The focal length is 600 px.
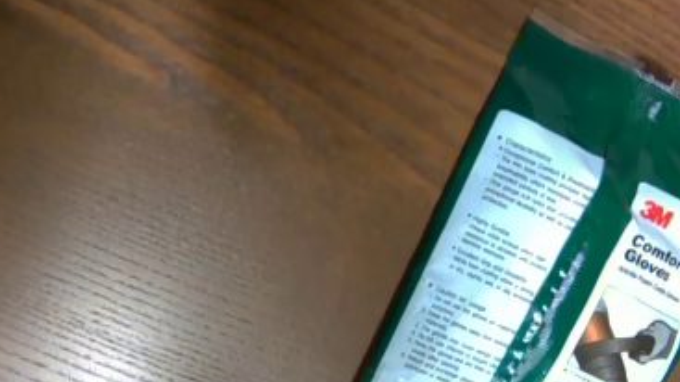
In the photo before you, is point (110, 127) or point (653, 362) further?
point (653, 362)

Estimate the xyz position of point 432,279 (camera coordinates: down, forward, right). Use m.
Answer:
(0.037, 0.255, 0.038)

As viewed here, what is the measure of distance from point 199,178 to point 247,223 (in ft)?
0.088

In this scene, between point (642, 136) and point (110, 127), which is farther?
point (642, 136)

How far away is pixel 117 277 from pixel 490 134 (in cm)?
16.5

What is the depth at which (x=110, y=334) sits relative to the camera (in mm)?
242

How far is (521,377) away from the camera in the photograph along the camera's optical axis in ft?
0.855

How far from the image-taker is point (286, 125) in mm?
249

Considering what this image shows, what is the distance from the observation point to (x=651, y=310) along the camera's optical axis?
268 millimetres

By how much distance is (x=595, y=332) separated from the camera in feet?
0.860

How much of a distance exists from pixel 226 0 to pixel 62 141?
0.086 metres

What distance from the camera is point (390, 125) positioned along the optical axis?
10.11 inches

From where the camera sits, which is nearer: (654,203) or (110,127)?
(110,127)

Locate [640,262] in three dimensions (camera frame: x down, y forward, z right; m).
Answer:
(0.031, 0.264, 0.128)

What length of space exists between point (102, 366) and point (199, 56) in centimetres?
13.4

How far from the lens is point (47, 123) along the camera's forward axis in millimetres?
232

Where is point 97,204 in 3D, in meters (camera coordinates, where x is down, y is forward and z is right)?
(0.006, 0.238, -0.099)

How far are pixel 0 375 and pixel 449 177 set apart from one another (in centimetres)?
20.6

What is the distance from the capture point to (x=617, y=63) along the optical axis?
0.270 metres

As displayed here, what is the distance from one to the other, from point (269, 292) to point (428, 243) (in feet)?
0.231

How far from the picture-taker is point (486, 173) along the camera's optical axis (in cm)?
25.6
